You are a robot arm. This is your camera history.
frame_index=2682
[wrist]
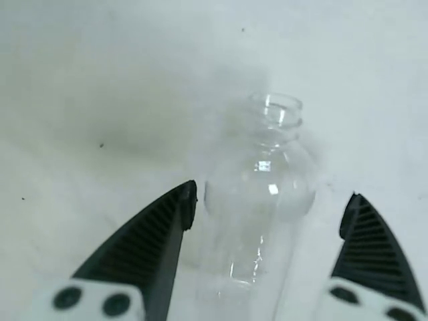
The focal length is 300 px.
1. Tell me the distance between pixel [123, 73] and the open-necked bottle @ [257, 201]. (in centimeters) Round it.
The vector from pixel [123, 73] to the open-necked bottle @ [257, 201] has a length of 8 centimetres.
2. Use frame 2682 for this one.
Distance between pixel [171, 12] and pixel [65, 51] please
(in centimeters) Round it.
The Euclidean distance from pixel [171, 12] to pixel [65, 51] measures 5 centimetres.
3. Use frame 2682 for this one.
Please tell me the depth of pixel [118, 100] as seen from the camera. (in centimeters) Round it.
The distance between the lens and pixel [118, 100] is 13 centimetres.
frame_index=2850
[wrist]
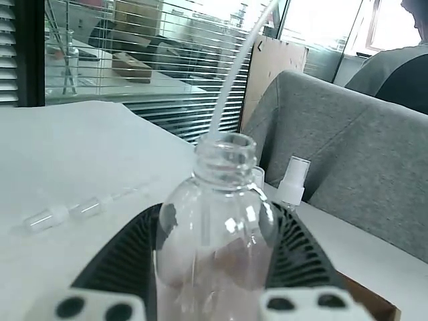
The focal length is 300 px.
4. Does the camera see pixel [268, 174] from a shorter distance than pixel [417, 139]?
no
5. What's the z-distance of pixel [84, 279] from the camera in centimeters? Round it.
The camera is separated from pixel [84, 279] by 8 centimetres.
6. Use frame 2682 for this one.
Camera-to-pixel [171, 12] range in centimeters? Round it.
The camera sees pixel [171, 12] at a depth of 12 centimetres.
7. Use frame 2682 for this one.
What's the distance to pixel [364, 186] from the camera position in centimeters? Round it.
The camera depth at pixel [364, 186] is 15 centimetres.
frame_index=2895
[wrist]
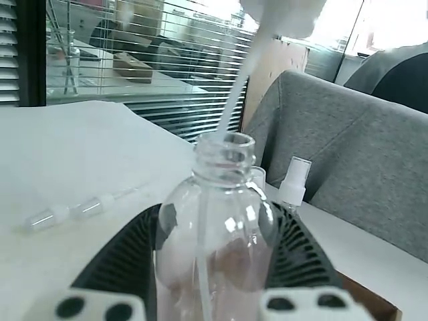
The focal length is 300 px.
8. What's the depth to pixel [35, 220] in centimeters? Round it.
In camera coordinates, pixel [35, 220] has a depth of 33 centimetres.
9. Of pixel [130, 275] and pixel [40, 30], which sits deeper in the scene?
Comparing how far pixel [130, 275] and pixel [40, 30] are from the camera, the farther is pixel [40, 30].
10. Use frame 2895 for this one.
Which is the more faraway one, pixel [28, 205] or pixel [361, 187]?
Of pixel [28, 205] and pixel [361, 187], the more remote from the camera is pixel [361, 187].
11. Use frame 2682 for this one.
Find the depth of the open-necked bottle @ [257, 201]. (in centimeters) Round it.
Looking through the camera, the open-necked bottle @ [257, 201] is about 15 centimetres away.
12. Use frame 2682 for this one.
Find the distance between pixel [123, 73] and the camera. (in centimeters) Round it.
Seen from the camera, pixel [123, 73] lies at a depth of 13 centimetres.
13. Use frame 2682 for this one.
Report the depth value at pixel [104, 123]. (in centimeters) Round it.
Pixel [104, 123] appears at a camera distance of 14 centimetres.
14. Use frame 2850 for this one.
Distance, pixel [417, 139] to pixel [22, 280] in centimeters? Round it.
In the real scene, pixel [417, 139] and pixel [22, 280] are separated by 49 centimetres, point to point.
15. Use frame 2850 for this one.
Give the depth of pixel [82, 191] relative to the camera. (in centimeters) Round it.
Pixel [82, 191] lies at roughly 40 centimetres from the camera.
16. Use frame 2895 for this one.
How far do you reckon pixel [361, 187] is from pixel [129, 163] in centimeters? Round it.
As the crow flies, pixel [361, 187] to pixel [129, 163] is 37 centimetres.
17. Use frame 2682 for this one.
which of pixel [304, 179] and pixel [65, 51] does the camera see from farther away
Between pixel [304, 179] and pixel [65, 51], the greater distance from the camera belongs to pixel [304, 179].
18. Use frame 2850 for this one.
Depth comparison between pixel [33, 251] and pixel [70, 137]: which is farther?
As for pixel [33, 251] and pixel [70, 137], the farther away is pixel [70, 137].
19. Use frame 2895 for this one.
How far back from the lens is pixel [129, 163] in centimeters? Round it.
As far as I can tell, pixel [129, 163] is 50 centimetres from the camera.
